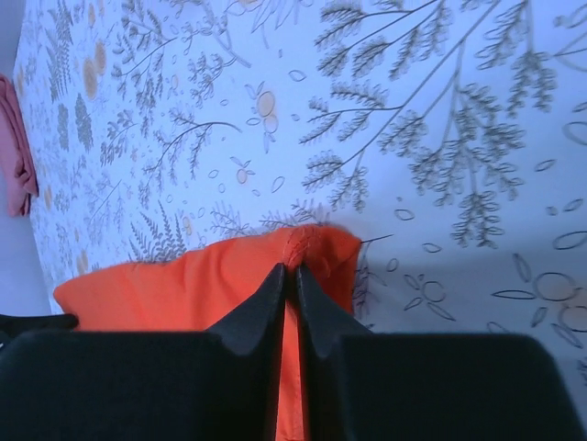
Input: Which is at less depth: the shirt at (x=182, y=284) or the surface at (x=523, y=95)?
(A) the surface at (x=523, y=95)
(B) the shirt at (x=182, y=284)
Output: (A)
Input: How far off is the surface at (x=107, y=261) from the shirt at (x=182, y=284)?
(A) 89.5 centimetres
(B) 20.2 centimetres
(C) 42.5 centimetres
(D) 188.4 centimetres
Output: (B)
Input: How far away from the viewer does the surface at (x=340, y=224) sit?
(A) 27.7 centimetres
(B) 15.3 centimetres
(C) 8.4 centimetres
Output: (B)
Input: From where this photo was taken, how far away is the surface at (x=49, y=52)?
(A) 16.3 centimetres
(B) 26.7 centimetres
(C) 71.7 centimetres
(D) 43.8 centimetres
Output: (D)
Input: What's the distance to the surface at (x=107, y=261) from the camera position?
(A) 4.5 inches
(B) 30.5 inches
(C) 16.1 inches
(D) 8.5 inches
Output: (C)
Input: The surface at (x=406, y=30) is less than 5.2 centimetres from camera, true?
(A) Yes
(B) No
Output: (B)
